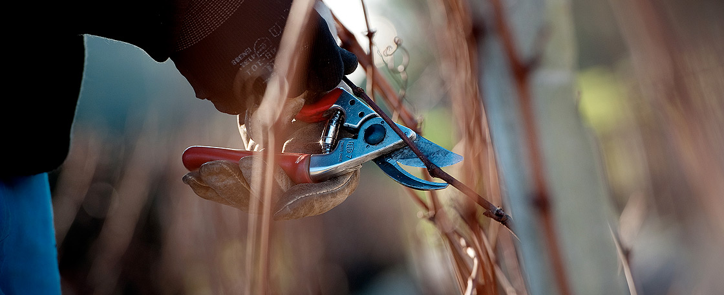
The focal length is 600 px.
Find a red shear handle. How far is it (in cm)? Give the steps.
Pixel: (231, 154)
Edges: (184, 152), (308, 167)
Size in the image = sqrt((308 - 184)^2 + (167 - 152)^2) = 125 px
Real size: about 10.1 cm
Depth = focal length * real size / size in the image = 600 * 10.1 / 125 = 48.5 cm
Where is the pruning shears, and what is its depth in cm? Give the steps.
Pixel: (345, 146)
Edges: (187, 149), (460, 157)
Size in the image = sqrt((460 - 187)^2 + (157 - 149)^2) = 273 px
Real size: about 22.1 cm
Depth = focal length * real size / size in the image = 600 * 22.1 / 273 = 48.6 cm
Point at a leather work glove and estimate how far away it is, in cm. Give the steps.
Pixel: (284, 190)
Edges: (183, 178), (358, 169)
Size in the image = sqrt((358 - 183)^2 + (178 - 169)^2) = 175 px
Real size: about 13.5 cm
Depth = focal length * real size / size in the image = 600 * 13.5 / 175 = 46.3 cm
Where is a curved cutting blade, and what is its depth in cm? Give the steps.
Pixel: (428, 151)
Edges: (387, 156), (462, 156)
Size in the image = 462 - 387 = 75 px
Real size: about 5.8 cm
Depth = focal length * real size / size in the image = 600 * 5.8 / 75 = 46.4 cm
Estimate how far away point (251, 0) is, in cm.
42.6
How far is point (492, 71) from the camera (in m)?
0.360
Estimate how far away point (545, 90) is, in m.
0.360
